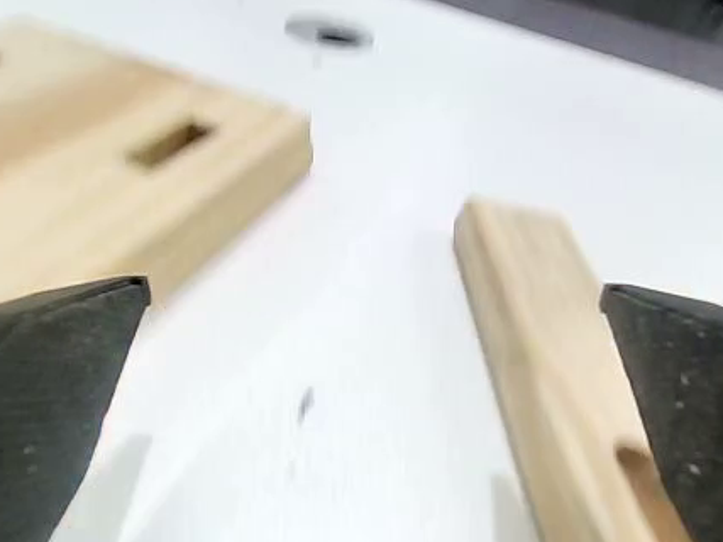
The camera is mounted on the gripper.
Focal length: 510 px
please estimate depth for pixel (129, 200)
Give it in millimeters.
140

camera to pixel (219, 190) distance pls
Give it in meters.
0.151

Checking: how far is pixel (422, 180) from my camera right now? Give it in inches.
8.5

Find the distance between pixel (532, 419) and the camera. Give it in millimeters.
121

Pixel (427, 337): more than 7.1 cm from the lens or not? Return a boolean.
True

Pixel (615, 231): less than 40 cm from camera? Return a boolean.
True

